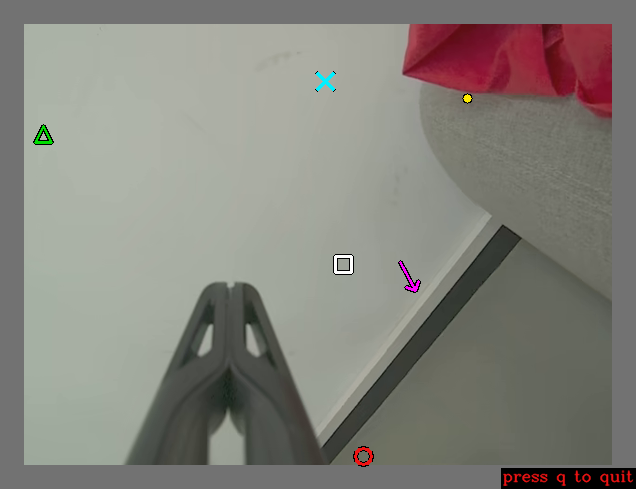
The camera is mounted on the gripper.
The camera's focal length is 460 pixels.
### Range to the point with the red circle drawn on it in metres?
0.775 m

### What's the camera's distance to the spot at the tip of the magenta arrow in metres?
0.702 m

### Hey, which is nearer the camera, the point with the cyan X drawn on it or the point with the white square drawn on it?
The point with the cyan X drawn on it

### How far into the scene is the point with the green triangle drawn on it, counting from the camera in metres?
0.486 m

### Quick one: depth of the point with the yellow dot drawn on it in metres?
0.356 m

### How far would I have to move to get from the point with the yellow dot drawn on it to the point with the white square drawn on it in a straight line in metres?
0.333 m

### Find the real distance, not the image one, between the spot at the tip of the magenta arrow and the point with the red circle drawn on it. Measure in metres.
0.306 m

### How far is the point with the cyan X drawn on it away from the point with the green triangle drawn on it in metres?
0.334 m

